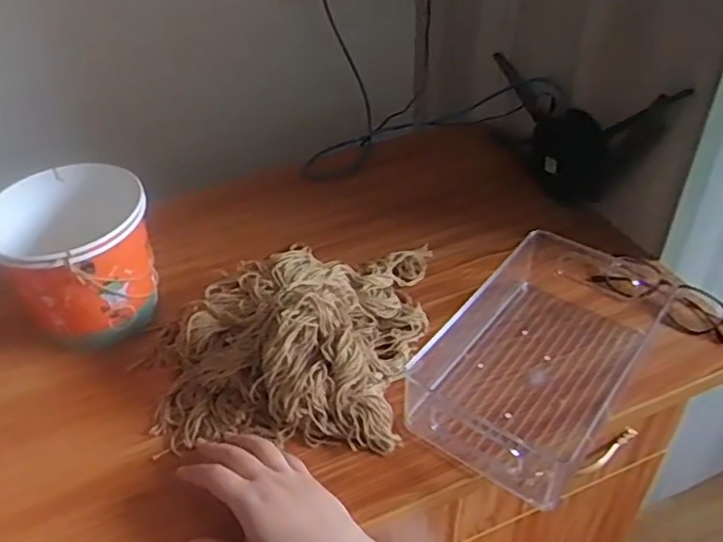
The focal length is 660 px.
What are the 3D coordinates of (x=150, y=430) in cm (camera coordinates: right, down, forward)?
(-19.6, 14.8, 60.8)

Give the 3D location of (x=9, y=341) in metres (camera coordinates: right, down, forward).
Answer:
(-0.367, 0.073, 0.674)

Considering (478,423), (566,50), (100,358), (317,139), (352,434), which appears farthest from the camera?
(317,139)

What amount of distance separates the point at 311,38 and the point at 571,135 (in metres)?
0.468

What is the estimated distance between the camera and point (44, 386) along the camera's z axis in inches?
26.34

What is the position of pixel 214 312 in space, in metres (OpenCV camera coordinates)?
(-0.142, 0.040, 0.633)

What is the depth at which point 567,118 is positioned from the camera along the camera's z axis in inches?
31.59

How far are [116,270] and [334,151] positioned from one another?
53.4cm

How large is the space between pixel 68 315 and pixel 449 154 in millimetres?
569

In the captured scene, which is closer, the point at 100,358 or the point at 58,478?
the point at 58,478

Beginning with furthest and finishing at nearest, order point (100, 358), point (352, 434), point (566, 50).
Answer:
point (566, 50) > point (100, 358) > point (352, 434)

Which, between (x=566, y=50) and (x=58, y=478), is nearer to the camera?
(x=58, y=478)

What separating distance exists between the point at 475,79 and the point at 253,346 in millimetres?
582

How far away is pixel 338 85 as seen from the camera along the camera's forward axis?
1041 mm

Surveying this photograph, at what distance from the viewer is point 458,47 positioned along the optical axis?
1.012 m

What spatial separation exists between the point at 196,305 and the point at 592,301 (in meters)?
0.403

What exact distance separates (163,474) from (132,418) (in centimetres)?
8.2

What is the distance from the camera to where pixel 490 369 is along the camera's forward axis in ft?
2.131

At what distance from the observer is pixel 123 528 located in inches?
21.46

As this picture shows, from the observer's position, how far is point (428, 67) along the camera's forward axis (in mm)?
1096

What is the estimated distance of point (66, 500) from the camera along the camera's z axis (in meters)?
0.577

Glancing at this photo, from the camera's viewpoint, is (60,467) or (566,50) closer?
(60,467)

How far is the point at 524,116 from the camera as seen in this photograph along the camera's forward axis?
2.866 feet
